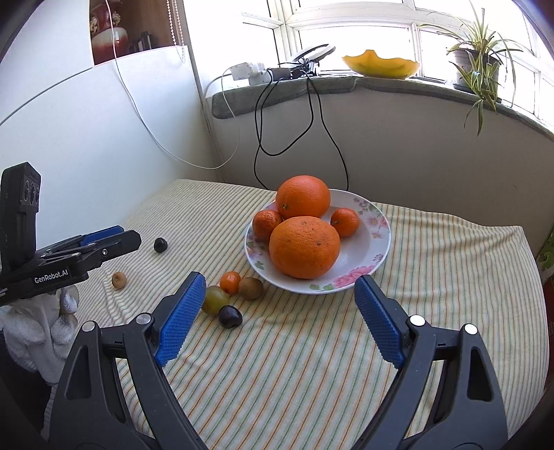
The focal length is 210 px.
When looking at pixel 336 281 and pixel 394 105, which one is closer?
pixel 336 281

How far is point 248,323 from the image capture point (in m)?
0.20

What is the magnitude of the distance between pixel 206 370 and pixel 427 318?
224mm

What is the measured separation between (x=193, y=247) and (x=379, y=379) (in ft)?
0.97

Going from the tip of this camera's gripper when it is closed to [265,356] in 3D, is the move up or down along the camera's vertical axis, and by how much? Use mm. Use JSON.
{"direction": "down", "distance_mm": 90}

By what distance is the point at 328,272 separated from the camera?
0.725ft

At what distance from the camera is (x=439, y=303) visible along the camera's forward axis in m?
0.17

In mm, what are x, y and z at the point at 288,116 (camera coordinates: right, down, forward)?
(24, -250, 476)

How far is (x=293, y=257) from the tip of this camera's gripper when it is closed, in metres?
0.07

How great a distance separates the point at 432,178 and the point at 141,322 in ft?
1.80

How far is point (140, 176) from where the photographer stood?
44.7 centimetres

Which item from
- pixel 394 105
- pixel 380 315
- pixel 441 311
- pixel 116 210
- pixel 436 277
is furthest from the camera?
pixel 116 210

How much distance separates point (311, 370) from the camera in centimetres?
15.0

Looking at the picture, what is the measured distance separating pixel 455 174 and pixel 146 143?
2.482 ft

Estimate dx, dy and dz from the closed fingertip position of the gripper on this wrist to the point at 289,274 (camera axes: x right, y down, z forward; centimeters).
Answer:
(0.9, 1.9, 7.9)

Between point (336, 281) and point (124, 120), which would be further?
point (124, 120)

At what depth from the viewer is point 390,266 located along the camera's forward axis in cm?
22.2

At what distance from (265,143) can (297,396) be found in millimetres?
553

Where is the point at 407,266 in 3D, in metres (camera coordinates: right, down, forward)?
(0.154, 0.056, 0.217)

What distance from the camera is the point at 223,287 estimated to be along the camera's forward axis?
8.87 inches

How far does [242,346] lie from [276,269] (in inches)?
3.58

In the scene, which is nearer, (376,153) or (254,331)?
(254,331)

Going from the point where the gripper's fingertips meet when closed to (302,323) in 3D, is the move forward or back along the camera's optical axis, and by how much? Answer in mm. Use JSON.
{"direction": "forward", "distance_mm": 63}

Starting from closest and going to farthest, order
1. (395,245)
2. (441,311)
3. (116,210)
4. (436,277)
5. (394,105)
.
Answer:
(441,311) < (436,277) < (395,245) < (394,105) < (116,210)

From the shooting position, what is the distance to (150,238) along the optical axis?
0.34 metres

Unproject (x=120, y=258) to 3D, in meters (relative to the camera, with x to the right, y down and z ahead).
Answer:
(-0.291, 0.073, 0.309)

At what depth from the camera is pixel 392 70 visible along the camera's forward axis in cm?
31.5
